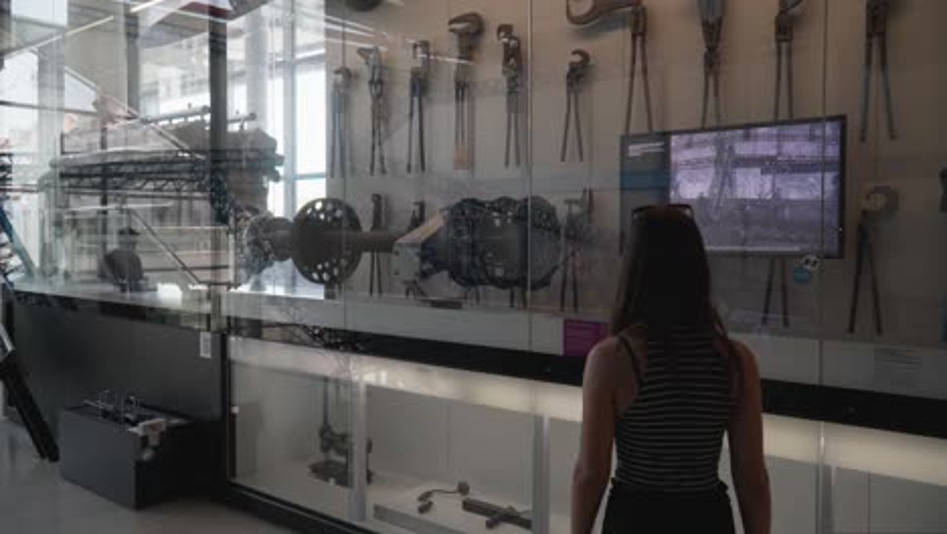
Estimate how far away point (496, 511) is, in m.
3.13
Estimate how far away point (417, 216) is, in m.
3.59
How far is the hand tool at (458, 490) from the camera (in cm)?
334.4
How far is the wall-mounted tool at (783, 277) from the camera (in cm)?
250.2
